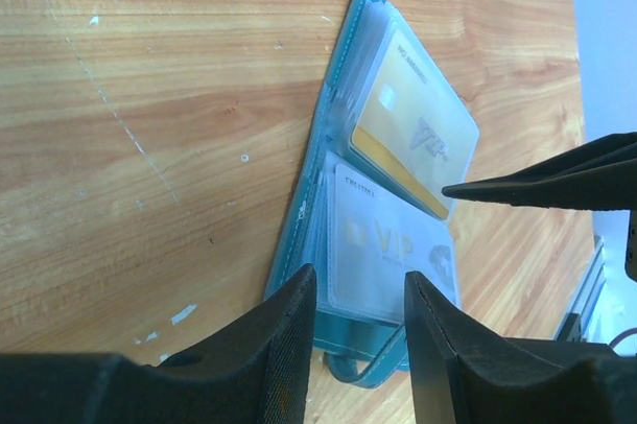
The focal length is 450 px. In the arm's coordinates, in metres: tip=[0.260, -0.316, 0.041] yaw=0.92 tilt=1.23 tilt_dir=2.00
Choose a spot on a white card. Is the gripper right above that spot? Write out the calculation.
White card: at (384, 250)
Spot straight below the gripper: (329, 277)
Offset right in the picture ≈ 0.034 m
Offset up in the picture ≈ 0.011 m
Picture right, in the arm's axes = (cos(yaw), sin(yaw)) = (cos(0.92), sin(0.92)) = (0.606, 0.796)
Picture up, in the arm's axes = (-sin(yaw), cos(yaw)) = (-0.796, 0.606)
Move = offset right × picture right + offset up × picture up = 0.034 × (0.606, 0.796) + 0.011 × (-0.796, 0.606) = (0.012, 0.034) m
Target = tip + move = (0.260, -0.316) + (0.012, 0.034) = (0.272, -0.282) m
Distance to move = √(0.012² + 0.034²) = 0.036 m
Lined up (within 0.02 m)? 0.036 ≥ 0.02, so no
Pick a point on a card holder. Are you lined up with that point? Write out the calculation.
Card holder: at (316, 190)
Spot straight below the gripper: (329, 277)
Offset right in the picture ≈ 0.001 m
Offset up in the picture ≈ 0.032 m
Picture right, in the arm's axes = (cos(yaw), sin(yaw)) = (cos(0.92), sin(0.92)) = (0.606, 0.796)
Picture up, in the arm's axes = (-sin(yaw), cos(yaw)) = (-0.796, 0.606)
Move = offset right × picture right + offset up × picture up = 0.001 × (0.606, 0.796) + 0.032 × (-0.796, 0.606) = (-0.025, 0.020) m
Target = tip + move = (0.260, -0.316) + (-0.025, 0.020) = (0.235, -0.296) m
Distance to move = √((-0.025)² + 0.020²) = 0.032 m
Lined up (within 0.02 m)? 0.032 ≥ 0.02, so no
